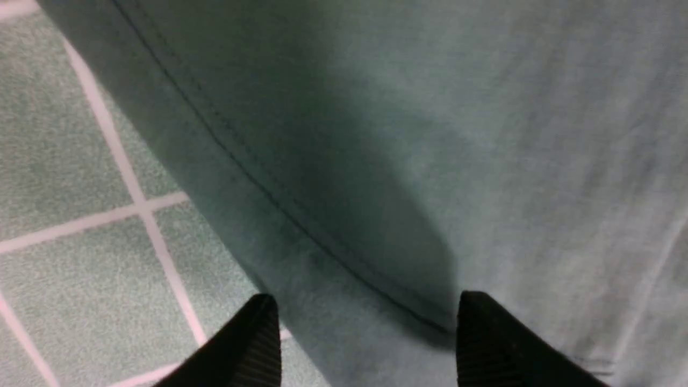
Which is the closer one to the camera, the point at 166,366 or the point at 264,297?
the point at 264,297

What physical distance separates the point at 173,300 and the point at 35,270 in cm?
3.4

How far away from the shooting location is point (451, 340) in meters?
0.141

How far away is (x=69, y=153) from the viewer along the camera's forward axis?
11.5cm

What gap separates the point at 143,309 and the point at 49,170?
0.145 feet

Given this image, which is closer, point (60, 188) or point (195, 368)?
point (195, 368)

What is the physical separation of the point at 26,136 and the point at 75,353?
0.204ft

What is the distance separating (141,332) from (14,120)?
0.210 ft

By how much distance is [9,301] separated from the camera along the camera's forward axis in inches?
4.99

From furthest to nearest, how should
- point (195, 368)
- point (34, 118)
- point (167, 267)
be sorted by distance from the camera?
point (167, 267)
point (34, 118)
point (195, 368)

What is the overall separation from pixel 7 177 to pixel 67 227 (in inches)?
0.68

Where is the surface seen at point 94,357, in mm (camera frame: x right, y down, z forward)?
(-73, 44, 138)

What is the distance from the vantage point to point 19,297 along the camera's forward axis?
127 millimetres

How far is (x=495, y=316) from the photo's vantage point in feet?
0.324

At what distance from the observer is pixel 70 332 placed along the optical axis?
0.438ft

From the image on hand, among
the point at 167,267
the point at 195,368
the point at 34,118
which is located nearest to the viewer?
the point at 195,368

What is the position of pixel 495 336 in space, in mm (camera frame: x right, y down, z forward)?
(27, 25, 92)

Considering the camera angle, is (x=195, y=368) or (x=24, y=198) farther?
(x=24, y=198)

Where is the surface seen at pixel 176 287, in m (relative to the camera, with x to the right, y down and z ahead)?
(-0.049, 0.023, 0.134)

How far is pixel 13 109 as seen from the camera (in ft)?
0.359

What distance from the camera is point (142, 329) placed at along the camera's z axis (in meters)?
0.137

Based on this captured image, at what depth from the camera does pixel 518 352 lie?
8.5 centimetres
